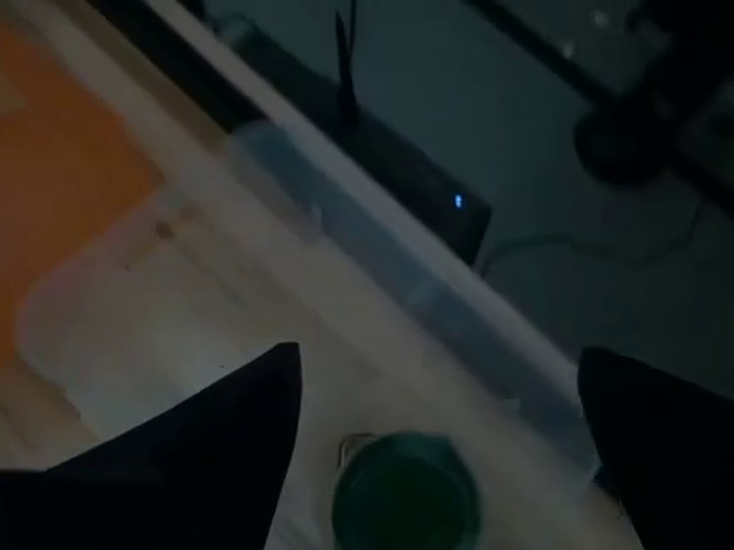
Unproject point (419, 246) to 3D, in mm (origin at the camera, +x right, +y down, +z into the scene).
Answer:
(24, -13, 231)

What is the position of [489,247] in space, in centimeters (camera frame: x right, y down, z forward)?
(29.3, -6.5, 119.2)

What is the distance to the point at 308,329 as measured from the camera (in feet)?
0.913

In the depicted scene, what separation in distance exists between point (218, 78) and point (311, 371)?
0.181 m

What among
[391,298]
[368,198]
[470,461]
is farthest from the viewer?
[391,298]

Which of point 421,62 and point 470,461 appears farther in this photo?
point 421,62

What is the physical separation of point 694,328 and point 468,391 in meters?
1.146

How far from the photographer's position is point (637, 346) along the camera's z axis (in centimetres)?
113.3

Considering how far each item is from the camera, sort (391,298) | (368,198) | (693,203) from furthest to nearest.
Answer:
(693,203) > (391,298) > (368,198)

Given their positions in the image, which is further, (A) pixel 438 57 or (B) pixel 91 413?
(A) pixel 438 57

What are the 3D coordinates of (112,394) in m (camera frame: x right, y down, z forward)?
(-0.129, 0.061, 0.263)

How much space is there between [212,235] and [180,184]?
0.121 ft

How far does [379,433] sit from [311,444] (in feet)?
0.116

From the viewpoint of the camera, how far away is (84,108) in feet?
1.007

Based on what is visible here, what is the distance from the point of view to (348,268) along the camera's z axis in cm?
29.0

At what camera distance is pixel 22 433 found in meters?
0.255

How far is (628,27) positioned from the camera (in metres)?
1.413

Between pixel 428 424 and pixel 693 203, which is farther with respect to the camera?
pixel 693 203

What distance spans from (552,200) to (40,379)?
1.186 meters

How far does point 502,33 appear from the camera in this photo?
1388 millimetres

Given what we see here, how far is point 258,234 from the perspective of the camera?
29.4cm

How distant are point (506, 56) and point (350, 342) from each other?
51.96 inches

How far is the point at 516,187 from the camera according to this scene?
124.2cm
